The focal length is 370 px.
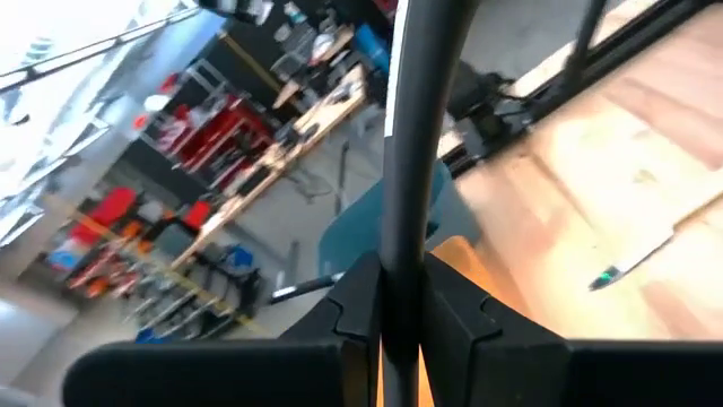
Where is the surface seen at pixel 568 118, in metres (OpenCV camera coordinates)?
(0.347, -0.151, 0.617)

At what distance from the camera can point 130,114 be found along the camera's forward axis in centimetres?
478.1

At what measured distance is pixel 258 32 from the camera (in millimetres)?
4592

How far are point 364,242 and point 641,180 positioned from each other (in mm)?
445

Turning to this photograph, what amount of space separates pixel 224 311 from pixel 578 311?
2.939 m

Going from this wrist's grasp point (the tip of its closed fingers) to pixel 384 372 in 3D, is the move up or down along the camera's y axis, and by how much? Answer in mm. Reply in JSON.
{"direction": "down", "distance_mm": 25}

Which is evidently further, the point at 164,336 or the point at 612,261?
the point at 164,336

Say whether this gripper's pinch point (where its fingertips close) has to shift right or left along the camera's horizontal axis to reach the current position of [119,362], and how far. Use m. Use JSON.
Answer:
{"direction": "left", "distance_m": 0.034}

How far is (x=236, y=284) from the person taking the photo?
3.101 metres

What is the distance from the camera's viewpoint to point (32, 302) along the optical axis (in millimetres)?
4184

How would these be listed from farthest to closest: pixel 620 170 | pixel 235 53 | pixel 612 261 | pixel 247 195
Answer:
pixel 235 53, pixel 247 195, pixel 620 170, pixel 612 261

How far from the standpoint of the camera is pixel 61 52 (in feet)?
11.166

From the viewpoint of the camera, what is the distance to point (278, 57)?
4.742 meters

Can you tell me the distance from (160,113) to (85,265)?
9.007 feet

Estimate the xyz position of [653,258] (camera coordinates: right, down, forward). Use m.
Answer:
(0.308, 0.055, 0.386)

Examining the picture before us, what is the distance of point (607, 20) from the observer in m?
0.692

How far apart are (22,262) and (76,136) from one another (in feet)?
5.230

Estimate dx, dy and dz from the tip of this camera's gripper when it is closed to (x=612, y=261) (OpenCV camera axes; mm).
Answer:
(273, 43, 303)

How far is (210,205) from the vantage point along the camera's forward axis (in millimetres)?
2703

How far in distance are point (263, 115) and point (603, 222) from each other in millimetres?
4994

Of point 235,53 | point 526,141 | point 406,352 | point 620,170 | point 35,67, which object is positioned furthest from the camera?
point 235,53

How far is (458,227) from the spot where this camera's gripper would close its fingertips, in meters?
0.453

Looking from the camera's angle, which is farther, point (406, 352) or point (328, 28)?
point (328, 28)

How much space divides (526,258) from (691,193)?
7.48 inches

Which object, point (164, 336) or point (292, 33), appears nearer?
point (164, 336)

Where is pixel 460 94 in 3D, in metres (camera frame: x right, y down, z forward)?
(0.165, -0.193, 0.627)

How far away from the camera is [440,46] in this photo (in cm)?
6.4
